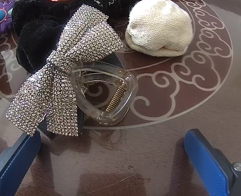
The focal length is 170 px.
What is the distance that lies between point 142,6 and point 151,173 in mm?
133

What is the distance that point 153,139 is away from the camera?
11.8 centimetres

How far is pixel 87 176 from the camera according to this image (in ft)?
0.34

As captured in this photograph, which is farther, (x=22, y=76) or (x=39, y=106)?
(x=22, y=76)

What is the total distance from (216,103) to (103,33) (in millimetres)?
113

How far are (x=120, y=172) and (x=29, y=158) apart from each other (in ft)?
0.19

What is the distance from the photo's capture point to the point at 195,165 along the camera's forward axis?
0.10 meters

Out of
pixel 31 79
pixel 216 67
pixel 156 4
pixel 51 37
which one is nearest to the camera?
pixel 31 79

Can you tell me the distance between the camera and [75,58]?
0.08 m

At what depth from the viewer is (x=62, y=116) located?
0.287ft

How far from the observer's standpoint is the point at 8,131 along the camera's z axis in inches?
4.42

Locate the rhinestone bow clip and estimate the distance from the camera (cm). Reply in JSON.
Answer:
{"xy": [67, 67], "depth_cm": 8.2}

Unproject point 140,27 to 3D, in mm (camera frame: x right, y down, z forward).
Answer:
(18, -59, 133)

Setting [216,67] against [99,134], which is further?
[216,67]

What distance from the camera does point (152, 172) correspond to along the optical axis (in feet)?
0.35

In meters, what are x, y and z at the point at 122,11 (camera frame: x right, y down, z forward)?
(0.002, -0.093, 0.168)

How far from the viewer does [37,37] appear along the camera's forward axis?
107mm

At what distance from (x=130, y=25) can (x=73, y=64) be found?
77 millimetres
